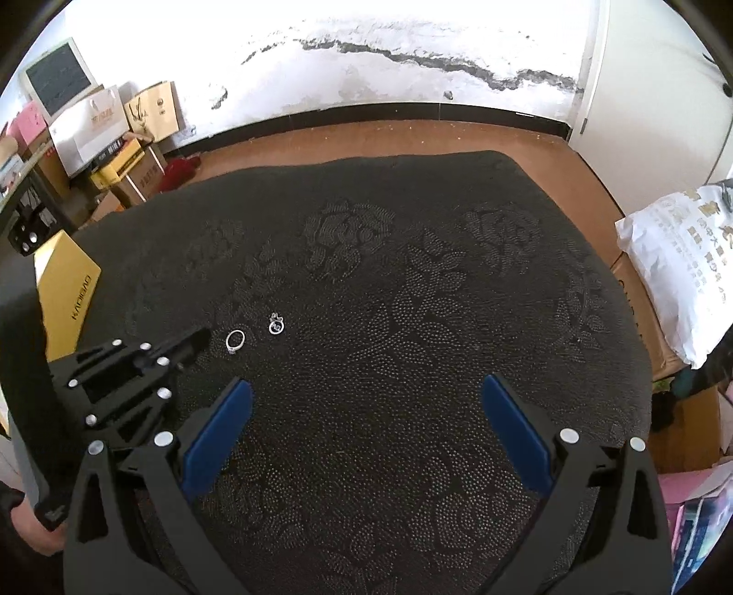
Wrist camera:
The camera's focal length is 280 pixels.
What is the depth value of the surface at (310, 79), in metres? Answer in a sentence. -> The surface at (310, 79) lies at roughly 1.061 metres from the camera.
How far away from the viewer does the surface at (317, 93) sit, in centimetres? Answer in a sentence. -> The surface at (317, 93) appears at a camera distance of 113.1 centimetres.
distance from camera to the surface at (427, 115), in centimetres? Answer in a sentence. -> Measured from the camera, the surface at (427, 115) is 122.4 centimetres away.
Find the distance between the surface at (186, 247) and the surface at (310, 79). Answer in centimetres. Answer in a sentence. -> The direct distance between the surface at (186, 247) and the surface at (310, 79) works out to 129.1 centimetres.
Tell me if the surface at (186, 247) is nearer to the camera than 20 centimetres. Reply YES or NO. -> NO
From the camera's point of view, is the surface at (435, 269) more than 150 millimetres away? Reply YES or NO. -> YES
